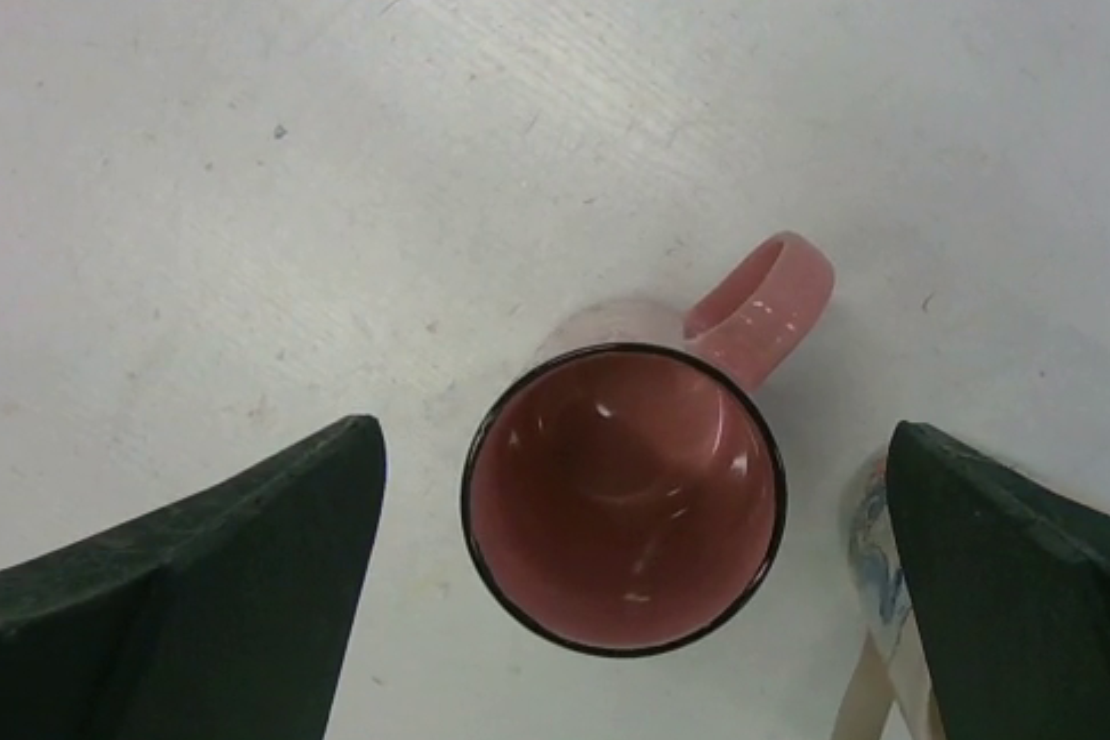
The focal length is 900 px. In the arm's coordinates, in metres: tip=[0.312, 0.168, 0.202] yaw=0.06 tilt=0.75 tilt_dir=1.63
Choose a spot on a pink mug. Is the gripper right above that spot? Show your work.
Pink mug: at (624, 503)
Spot straight below the gripper: (640, 363)
Gap right in the image ≈ -0.007 m
Gap up in the image ≈ -0.072 m
Image right, in the arm's axes = (cos(yaw), sin(yaw)) = (cos(0.06), sin(0.06)) = (0.998, 0.060)
Image up, in the arm's axes = (-sin(yaw), cos(yaw)) = (-0.060, 0.998)
Move = gap right * image right + gap up * image up = -0.007 * (0.998, 0.060) + (-0.072) * (-0.060, 0.998) = (-0.003, -0.072) m
Goal = tip + move = (0.312, 0.168) + (-0.003, -0.072) = (0.309, 0.096) m
Length of the move = sqrt((-0.003)^2 + (-0.072)^2) = 0.072 m
Lined up (within 0.02 m)? 0.072 >= 0.02, so no
